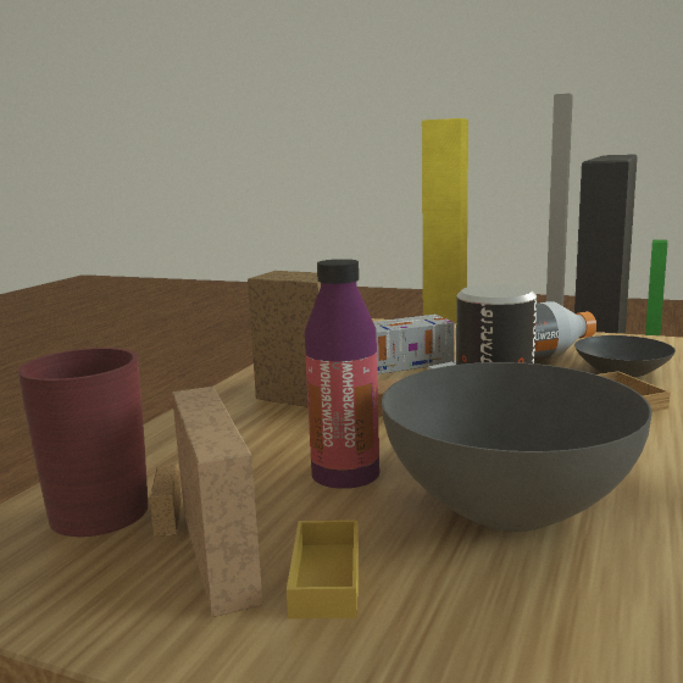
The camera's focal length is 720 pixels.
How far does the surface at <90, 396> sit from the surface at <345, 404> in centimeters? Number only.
17.3
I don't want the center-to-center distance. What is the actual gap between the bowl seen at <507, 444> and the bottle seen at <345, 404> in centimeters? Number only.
1.6
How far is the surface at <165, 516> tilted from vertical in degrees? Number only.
0
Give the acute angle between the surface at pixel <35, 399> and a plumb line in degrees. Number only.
1
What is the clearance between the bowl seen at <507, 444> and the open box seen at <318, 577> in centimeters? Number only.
4.5
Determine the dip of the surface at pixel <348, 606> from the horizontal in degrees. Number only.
90
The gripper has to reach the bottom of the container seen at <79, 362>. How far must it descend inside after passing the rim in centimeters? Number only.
10.8
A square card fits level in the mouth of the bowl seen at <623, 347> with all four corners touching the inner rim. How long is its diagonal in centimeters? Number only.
9.9
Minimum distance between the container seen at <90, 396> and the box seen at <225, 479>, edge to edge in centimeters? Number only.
2.5
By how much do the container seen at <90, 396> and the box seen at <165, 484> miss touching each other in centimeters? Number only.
0.7
